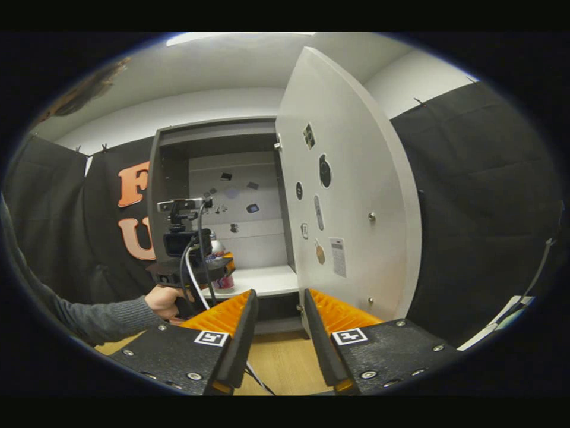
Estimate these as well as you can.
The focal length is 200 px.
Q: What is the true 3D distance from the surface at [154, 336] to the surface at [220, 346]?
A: approx. 4 cm
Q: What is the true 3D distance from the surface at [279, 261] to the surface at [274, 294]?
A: approx. 37 cm
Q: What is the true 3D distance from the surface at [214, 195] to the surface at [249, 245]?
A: approx. 33 cm
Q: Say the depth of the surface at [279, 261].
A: approx. 95 cm
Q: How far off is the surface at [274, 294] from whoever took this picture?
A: approx. 58 cm
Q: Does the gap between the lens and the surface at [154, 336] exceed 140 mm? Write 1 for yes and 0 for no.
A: 0
